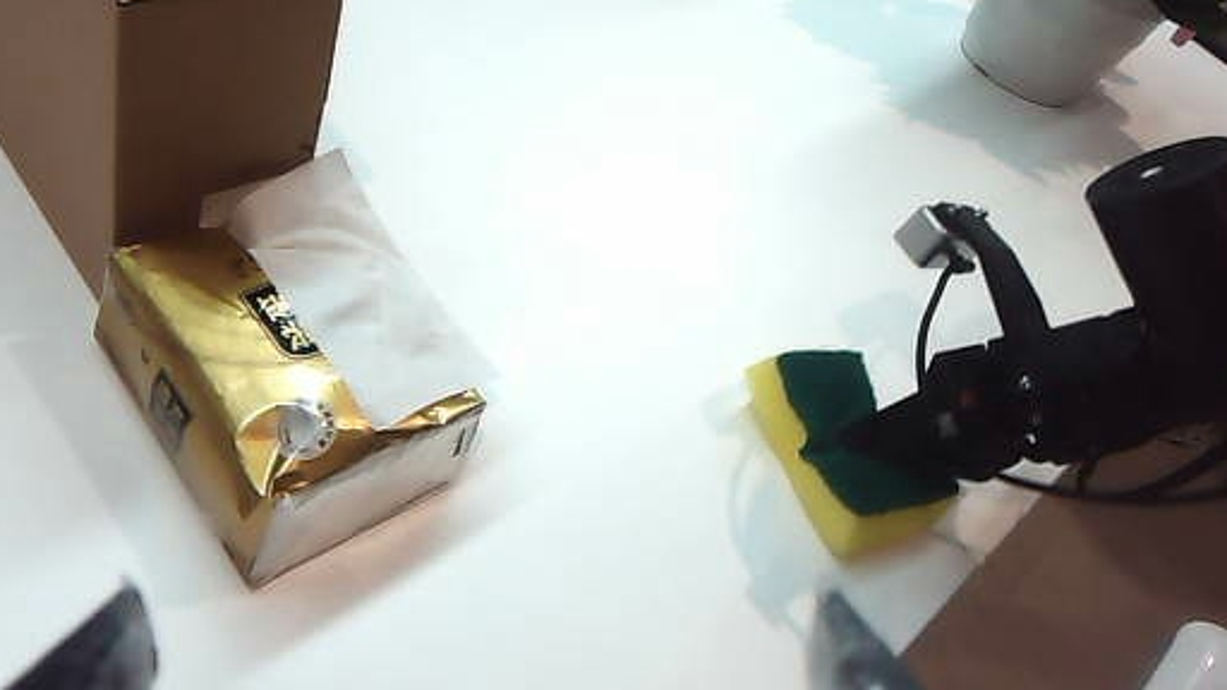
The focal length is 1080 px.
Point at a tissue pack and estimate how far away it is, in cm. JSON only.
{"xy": [272, 444], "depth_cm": 39.7}
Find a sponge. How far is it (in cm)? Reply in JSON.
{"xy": [863, 504], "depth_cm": 51.1}
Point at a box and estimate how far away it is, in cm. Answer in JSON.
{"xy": [128, 5], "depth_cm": 37.3}
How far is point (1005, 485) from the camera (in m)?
0.593
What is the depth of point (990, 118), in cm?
91.5
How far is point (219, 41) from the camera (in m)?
0.409
